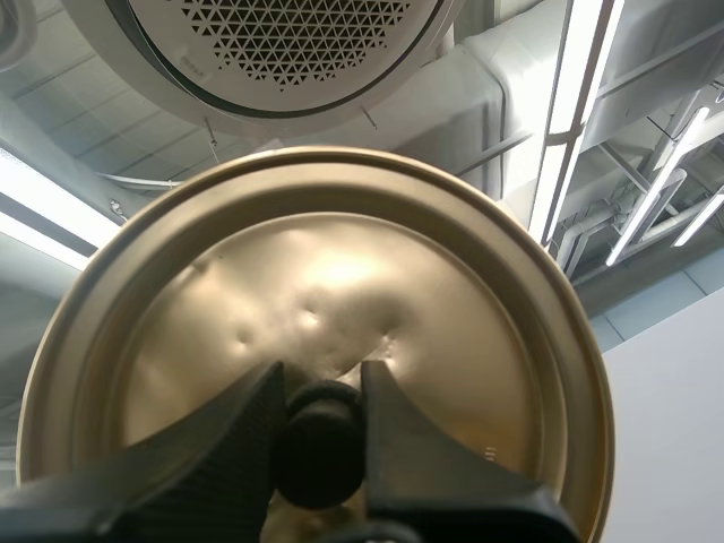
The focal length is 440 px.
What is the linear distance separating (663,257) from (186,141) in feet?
15.407

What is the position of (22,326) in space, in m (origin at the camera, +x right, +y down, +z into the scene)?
(-1.606, 0.259, 2.009)

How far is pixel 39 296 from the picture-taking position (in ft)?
6.305

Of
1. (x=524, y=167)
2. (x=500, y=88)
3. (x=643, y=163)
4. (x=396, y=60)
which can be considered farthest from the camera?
(x=643, y=163)

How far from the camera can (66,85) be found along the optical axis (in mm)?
1599

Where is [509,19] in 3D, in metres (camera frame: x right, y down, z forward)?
(0.568, -1.021, 1.775)

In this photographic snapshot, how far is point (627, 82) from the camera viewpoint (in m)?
1.953

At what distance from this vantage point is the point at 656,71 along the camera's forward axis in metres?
1.974

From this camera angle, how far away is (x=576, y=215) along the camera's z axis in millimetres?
3593

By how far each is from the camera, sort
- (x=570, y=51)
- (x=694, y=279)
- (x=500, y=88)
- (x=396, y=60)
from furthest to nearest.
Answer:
(x=694, y=279)
(x=500, y=88)
(x=570, y=51)
(x=396, y=60)

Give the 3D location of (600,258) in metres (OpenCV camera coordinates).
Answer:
(2.325, -0.120, 4.422)

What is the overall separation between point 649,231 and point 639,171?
0.972 metres

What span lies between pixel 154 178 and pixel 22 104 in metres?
0.548

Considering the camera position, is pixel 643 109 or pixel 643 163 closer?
pixel 643 109

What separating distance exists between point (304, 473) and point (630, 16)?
6.945ft

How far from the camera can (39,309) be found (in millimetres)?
1972

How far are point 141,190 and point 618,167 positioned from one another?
3142 millimetres

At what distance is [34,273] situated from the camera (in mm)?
1818

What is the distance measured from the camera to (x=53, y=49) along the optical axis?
1.503m

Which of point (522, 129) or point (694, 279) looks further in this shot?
point (694, 279)

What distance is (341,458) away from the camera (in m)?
0.112

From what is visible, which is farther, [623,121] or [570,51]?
[623,121]

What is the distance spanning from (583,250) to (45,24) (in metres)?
4.019
